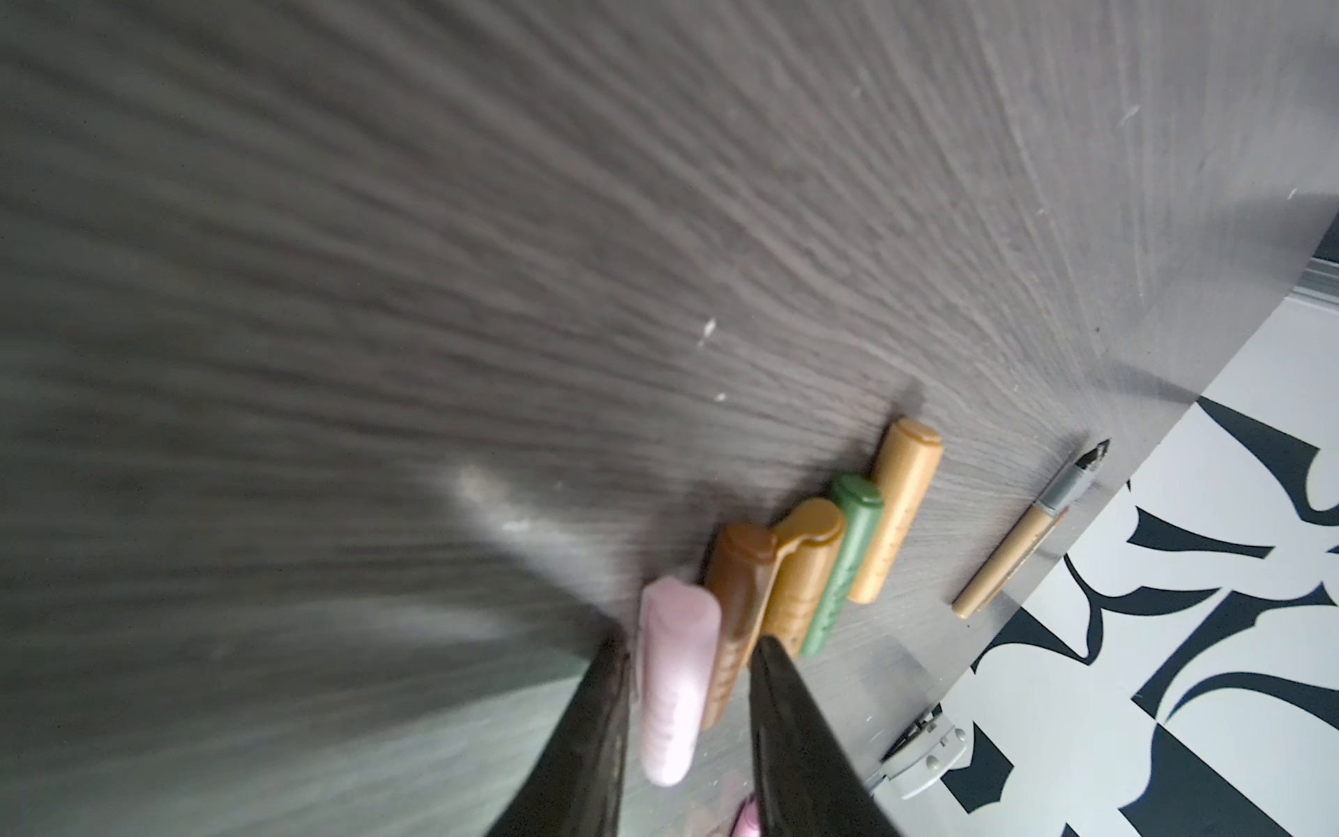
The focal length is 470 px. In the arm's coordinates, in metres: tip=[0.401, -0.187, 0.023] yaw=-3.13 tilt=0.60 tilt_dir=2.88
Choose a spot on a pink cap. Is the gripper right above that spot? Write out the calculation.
Pink cap: pixel (670, 713)
Where the gripper would land: (682, 670)
Error right in the picture ≈ -0.005 m
Error up in the picture ≈ -0.004 m
Picture right, in the arm's axes = (cos(yaw), sin(yaw)) = (cos(-3.13), sin(-3.13)) = (-1.000, -0.012)
Picture up, in the arm's axes = (-sin(yaw), cos(yaw)) = (0.012, -1.000)
Move = error right × picture right + error up × picture up = -0.005 × (-1.000, -0.012) + (-0.004) × (0.012, -1.000) = (0.005, 0.004) m
Goal = tip + move = (0.401, -0.187) + (0.005, 0.004) = (0.406, -0.183) m
Distance to move = √(0.005² + 0.004²) = 0.006 m
Lined up (within 0.02 m)? 0.006 < 0.02, so yes
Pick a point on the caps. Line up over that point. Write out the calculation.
Caps: pixel (804, 572)
Where the gripper would land: (682, 670)
Error right in the picture ≈ 0.032 m
Error up in the picture ≈ 0.006 m
Picture right, in the arm's axes = (cos(yaw), sin(yaw)) = (cos(-3.13), sin(-3.13)) = (-1.000, -0.012)
Picture up, in the arm's axes = (-sin(yaw), cos(yaw)) = (0.012, -1.000)
Move = error right × picture right + error up × picture up = 0.032 × (-1.000, -0.012) + 0.006 × (0.012, -1.000) = (-0.032, -0.006) m
Goal = tip + move = (0.401, -0.187) + (-0.032, -0.006) = (0.369, -0.193) m
Distance to move = √((-0.032)² + (-0.006)²) = 0.033 m
Lined up before moving (within 0.02 m)? 0.033 ≥ 0.02, so no
